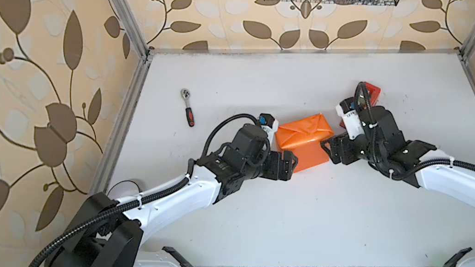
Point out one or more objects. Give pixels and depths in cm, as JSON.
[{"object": "red handled ratchet wrench", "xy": [185, 94], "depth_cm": 108.8}]
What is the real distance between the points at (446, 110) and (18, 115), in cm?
112.4
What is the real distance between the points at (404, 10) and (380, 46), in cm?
16.1
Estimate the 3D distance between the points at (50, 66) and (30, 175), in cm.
24.3
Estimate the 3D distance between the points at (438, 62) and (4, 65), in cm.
121.5
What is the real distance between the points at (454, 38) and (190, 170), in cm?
105.1
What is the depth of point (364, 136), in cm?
70.4
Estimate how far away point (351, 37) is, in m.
1.216
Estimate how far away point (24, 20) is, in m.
0.725
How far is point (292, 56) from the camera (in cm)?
122.6
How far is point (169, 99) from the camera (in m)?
1.102
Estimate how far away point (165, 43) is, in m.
1.250
